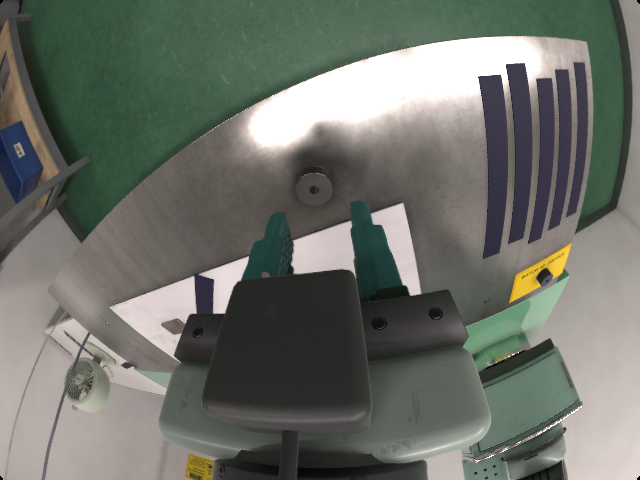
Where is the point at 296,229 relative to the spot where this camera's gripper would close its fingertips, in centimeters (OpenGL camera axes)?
(-2.2, -0.1, -5.8)

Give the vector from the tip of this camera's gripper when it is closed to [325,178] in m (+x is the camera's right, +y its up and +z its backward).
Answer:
(0.004, 0.034, -0.012)

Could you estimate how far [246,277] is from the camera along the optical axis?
106mm

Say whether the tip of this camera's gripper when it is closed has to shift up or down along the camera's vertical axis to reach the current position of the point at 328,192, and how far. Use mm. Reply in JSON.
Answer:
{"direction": "up", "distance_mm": 25}

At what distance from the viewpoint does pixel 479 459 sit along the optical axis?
0.748 ft

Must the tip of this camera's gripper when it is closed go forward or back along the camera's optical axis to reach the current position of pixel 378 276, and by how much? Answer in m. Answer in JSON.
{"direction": "back", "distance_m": 0.065}

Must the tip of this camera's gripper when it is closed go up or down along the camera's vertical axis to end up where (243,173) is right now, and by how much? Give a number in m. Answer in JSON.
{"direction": "up", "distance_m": 0.044}

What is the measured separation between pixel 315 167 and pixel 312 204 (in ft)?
0.095

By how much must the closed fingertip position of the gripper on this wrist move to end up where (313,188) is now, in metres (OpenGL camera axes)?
(-0.005, 0.030, -0.028)

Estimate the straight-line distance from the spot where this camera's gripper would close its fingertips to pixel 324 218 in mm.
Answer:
52

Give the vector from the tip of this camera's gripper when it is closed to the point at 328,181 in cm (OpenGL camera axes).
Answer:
(0.6, 3.2, -1.3)

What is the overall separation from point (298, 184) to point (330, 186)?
0.93 inches

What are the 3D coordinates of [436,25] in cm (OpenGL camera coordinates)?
(45.7, 84.2, -58.9)

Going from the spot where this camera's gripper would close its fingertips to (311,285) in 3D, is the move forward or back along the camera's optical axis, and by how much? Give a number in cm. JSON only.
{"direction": "back", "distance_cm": 10.5}

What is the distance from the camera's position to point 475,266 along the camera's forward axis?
24.7 centimetres

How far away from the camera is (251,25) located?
0.617 m

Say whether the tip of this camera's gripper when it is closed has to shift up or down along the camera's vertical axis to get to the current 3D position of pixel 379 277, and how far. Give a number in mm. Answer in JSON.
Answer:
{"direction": "down", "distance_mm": 25}

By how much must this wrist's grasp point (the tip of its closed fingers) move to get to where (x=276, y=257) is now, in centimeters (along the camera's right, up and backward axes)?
(-2.2, -1.9, 4.2)

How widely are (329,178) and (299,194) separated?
0.093 feet

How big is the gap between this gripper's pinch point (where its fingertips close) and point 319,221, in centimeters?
5.3
